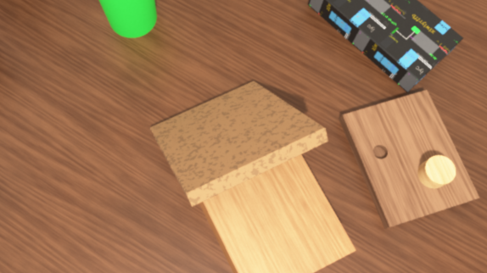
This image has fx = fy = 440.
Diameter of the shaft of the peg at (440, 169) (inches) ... 1
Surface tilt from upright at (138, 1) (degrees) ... 2
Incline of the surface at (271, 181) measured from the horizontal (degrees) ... 0
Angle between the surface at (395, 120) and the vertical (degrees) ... 90
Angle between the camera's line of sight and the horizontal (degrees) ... 69
